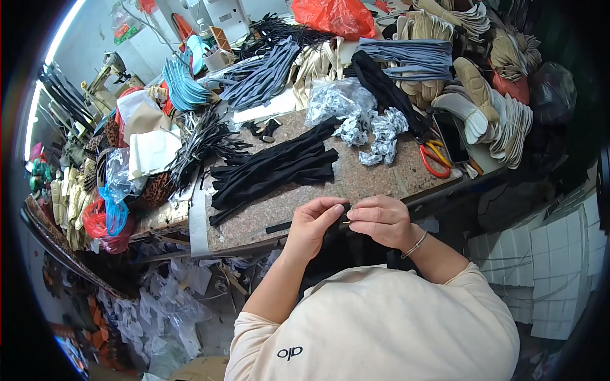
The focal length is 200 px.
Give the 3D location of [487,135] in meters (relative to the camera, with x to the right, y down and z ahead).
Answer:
(0.501, -0.145, 0.382)

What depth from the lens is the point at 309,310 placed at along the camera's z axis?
0.753 feet

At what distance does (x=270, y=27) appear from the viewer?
0.623 m

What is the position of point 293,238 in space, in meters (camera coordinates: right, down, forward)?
(-0.030, 0.078, 0.283)

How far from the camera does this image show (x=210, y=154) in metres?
0.513

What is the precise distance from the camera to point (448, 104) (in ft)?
1.318

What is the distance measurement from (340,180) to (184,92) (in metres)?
0.660

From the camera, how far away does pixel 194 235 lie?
45.8cm

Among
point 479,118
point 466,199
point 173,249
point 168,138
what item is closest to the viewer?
point 479,118

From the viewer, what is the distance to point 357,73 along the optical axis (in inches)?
19.40

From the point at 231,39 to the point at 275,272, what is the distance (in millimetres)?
986

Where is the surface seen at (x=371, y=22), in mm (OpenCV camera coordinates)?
(199, -563, 478)

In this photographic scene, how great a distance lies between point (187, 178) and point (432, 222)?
123.0 cm

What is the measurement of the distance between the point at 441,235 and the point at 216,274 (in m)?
1.485

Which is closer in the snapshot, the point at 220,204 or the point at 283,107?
the point at 220,204

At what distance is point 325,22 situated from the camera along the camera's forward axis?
50.0 centimetres

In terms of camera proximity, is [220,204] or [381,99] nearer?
[220,204]

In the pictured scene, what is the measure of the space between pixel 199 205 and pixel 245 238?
0.612ft

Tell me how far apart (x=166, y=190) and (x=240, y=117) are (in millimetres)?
346

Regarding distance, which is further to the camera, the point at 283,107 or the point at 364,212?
the point at 283,107

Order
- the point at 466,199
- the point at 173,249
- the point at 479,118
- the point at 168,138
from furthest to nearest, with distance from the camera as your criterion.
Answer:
the point at 173,249 → the point at 466,199 → the point at 168,138 → the point at 479,118

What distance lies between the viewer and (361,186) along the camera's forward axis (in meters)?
0.440

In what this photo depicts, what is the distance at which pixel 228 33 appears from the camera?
64.8 cm
